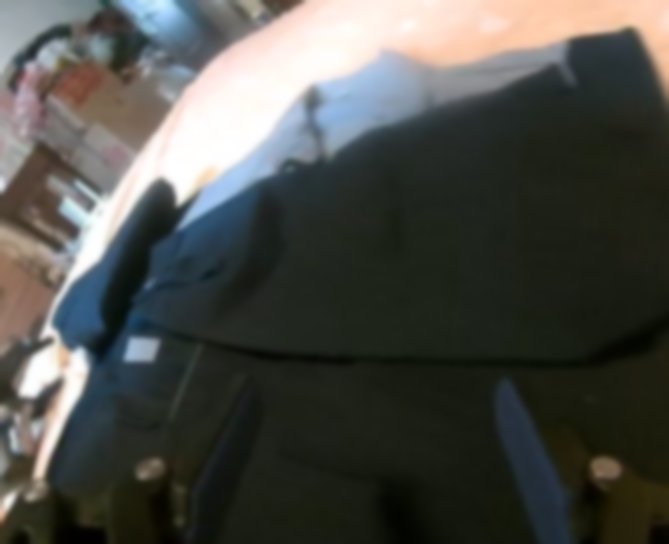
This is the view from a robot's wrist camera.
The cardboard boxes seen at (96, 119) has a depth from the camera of 1542 mm.
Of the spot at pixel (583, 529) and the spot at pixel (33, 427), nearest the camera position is the spot at pixel (583, 529).
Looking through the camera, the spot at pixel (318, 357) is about 223 mm away.
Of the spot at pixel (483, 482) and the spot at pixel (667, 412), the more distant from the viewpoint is the spot at pixel (483, 482).
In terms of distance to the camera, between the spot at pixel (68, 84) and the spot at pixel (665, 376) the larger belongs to the spot at pixel (68, 84).
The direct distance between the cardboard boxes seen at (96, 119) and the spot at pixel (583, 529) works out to 1976 mm.
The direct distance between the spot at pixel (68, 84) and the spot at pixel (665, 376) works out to 2129 mm.
